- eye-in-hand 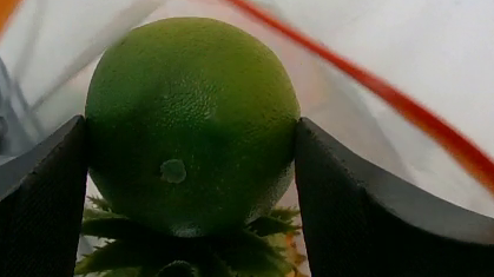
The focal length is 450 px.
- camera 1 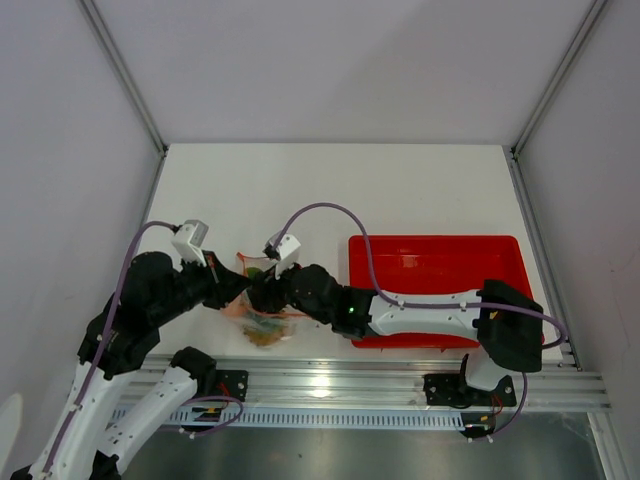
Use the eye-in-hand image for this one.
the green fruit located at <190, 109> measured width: 6.3 cm
